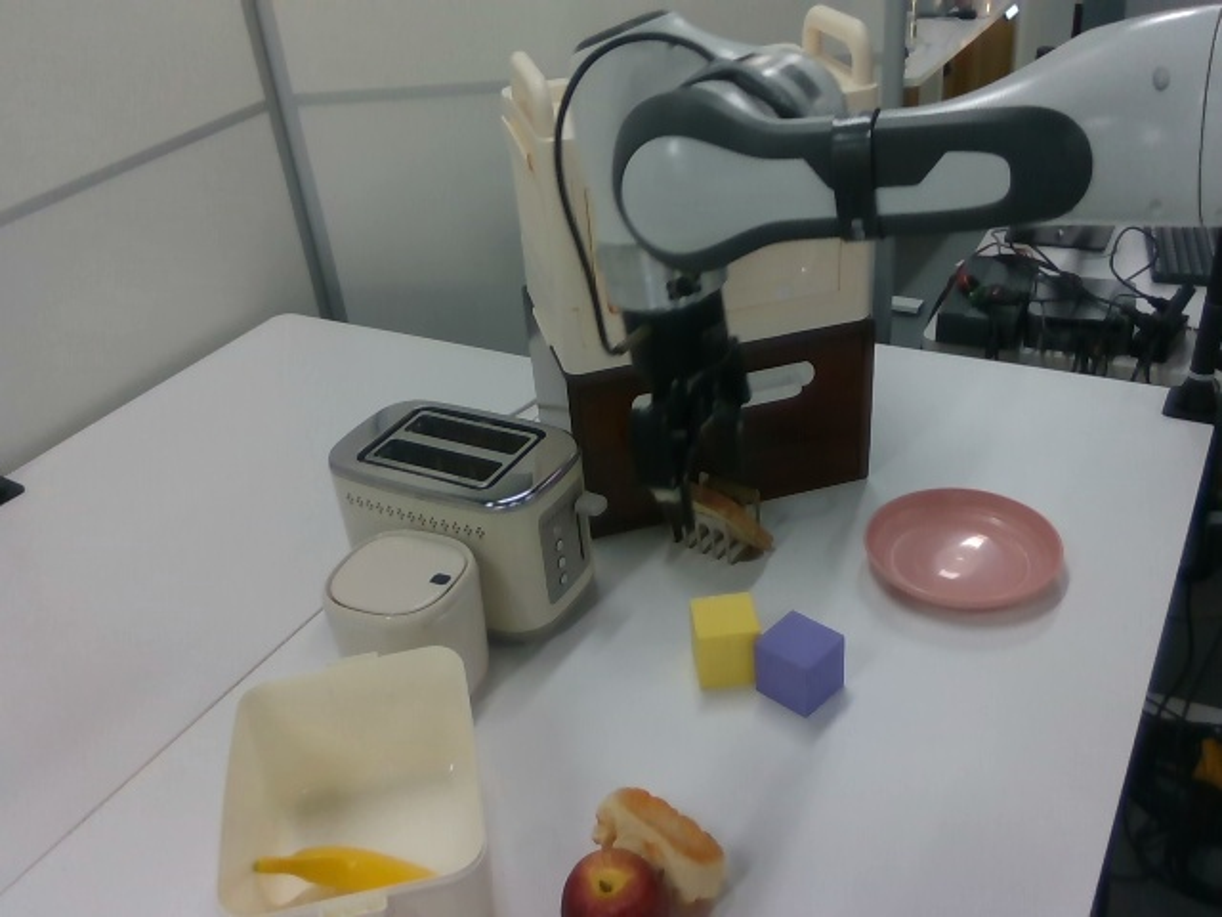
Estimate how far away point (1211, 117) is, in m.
0.56
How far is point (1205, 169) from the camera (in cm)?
57.1
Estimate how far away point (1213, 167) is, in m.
0.57
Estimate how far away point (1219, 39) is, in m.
0.56
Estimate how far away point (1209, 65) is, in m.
0.56
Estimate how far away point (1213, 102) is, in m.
0.56
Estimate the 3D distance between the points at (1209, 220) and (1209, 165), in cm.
4.0
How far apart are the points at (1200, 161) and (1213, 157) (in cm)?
0.6
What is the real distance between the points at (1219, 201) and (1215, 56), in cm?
7.0
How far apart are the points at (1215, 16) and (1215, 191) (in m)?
0.09
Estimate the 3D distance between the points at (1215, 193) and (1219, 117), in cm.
3.9
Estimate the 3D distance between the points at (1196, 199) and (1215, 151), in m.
0.03
